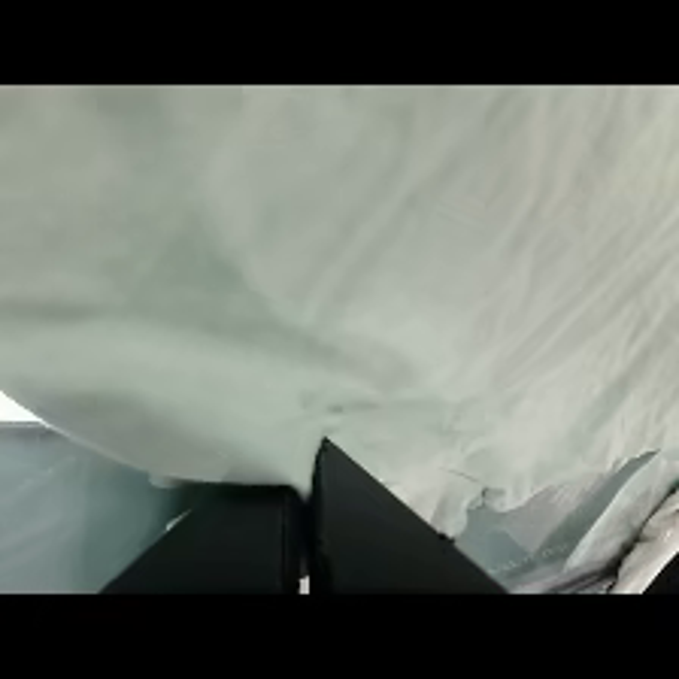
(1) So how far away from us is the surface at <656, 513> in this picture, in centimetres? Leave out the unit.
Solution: 74.3
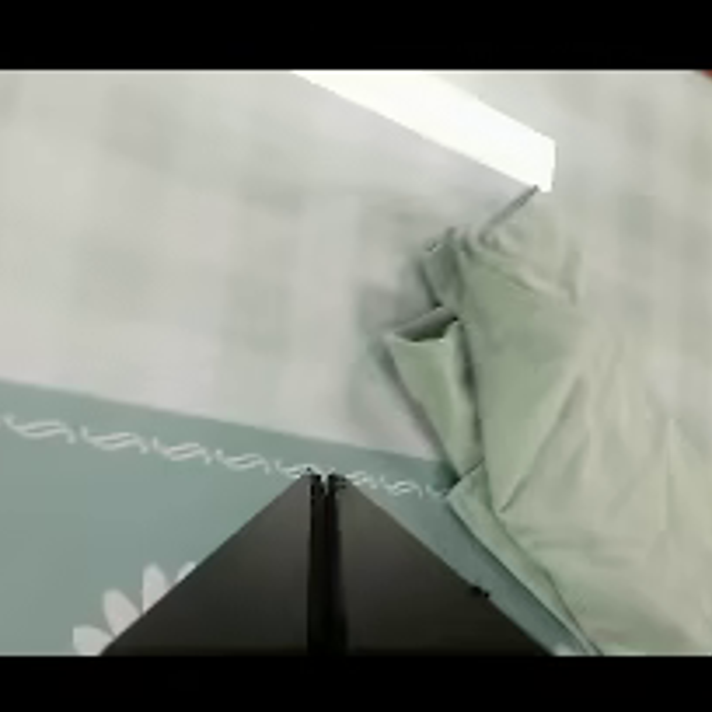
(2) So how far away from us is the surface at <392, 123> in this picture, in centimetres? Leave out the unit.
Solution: 52.4
